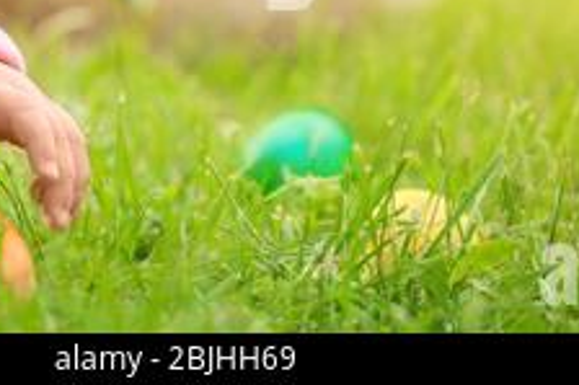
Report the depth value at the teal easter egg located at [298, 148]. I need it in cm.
119.1 cm
